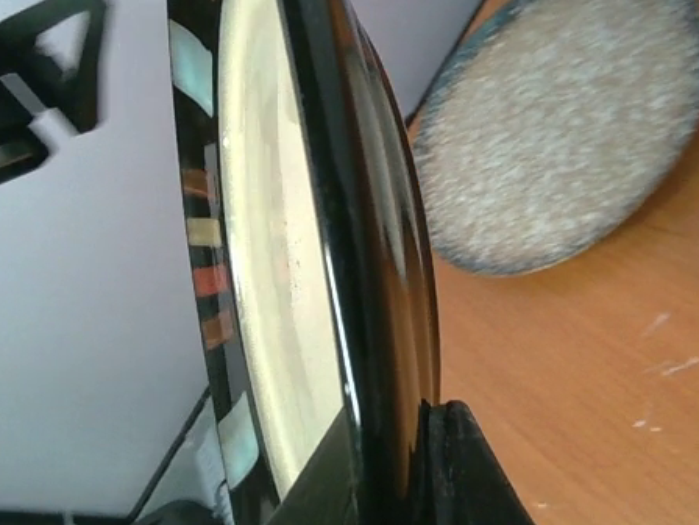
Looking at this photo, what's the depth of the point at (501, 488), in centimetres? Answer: 6.7cm.
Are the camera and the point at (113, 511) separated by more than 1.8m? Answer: No.
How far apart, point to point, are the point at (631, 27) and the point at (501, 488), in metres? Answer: Looks like 0.459m.
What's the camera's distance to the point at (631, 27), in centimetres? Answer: Approximately 43.1cm.
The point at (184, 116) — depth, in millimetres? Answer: The camera is 234mm from the point at (184, 116).
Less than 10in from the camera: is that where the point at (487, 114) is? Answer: No.
